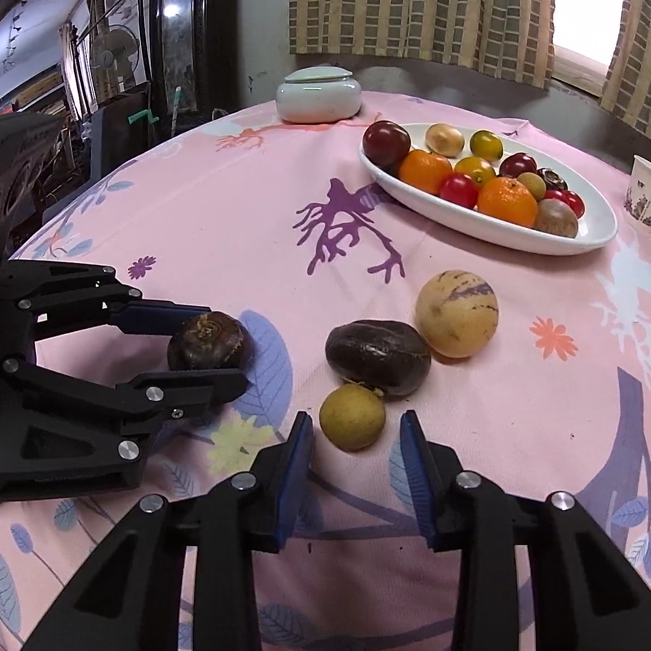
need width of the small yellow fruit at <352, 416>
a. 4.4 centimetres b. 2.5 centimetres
b.
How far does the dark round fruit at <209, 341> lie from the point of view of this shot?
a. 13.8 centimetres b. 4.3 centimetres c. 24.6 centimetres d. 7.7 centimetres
a.
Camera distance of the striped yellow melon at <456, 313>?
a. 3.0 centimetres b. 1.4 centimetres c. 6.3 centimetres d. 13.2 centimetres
d.
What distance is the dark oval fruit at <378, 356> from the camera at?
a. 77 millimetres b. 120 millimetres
b.
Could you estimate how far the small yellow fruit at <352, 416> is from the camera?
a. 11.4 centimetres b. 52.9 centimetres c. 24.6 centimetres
a.
